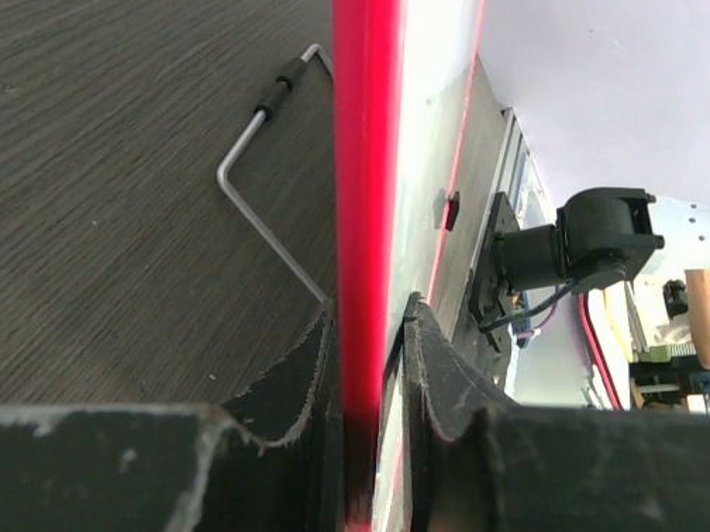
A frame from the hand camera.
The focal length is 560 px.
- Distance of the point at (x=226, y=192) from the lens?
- That's 26.2 cm.
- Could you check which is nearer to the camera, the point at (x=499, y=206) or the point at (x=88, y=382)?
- Pretty sure it's the point at (x=88, y=382).
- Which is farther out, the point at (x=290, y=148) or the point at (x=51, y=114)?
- The more distant is the point at (x=290, y=148).
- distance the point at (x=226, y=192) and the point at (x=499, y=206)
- Straight line: 40.8 cm.
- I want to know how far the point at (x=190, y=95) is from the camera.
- The point at (x=190, y=95) sits about 25.5 cm away.
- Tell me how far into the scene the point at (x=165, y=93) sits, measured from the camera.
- I'd estimate 24.2 cm.
